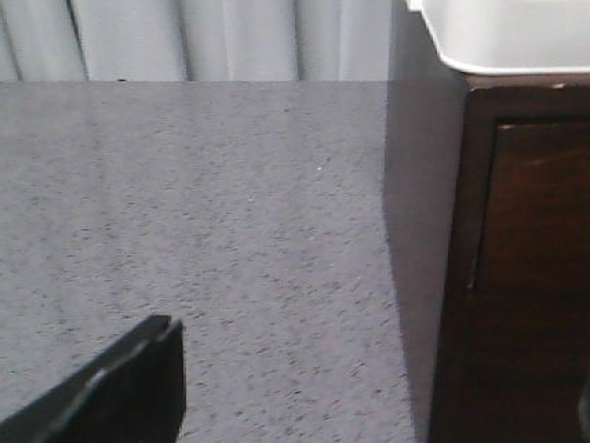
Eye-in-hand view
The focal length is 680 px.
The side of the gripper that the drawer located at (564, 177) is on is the right.
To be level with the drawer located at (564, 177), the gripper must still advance 143 millimetres.
